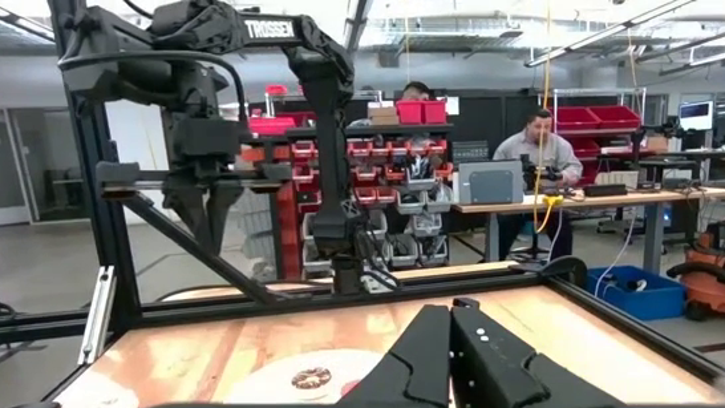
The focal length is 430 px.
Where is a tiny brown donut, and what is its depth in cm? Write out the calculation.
Pixel: (311, 379)
Endpoints: (292, 378), (331, 378)
Apparent size = 331 - 292 = 39 px
True size ≈ 4.4 cm
Distance = focal length * true size / apparent size = 430 * 4.4 / 39 = 48.5 cm
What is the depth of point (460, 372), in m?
0.088
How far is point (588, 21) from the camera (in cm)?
454.0
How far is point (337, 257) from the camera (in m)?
0.736
